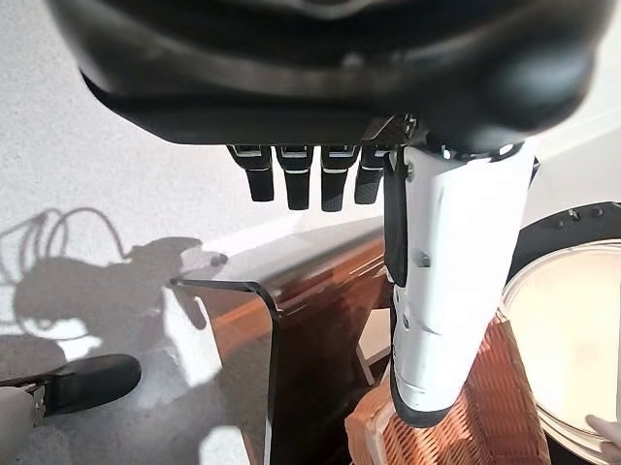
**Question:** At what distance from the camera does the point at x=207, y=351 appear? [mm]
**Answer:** The camera is 537 mm from the point at x=207, y=351.

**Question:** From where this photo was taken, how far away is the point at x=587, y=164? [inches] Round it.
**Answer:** Depth: 57 in.

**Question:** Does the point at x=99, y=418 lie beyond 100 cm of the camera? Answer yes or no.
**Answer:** no

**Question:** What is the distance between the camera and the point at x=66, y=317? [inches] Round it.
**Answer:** I'd estimate 18 in.

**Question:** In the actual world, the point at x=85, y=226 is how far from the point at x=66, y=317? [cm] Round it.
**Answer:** The distance is about 14 cm.

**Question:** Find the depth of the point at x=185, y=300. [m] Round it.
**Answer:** Depth: 0.54 m.

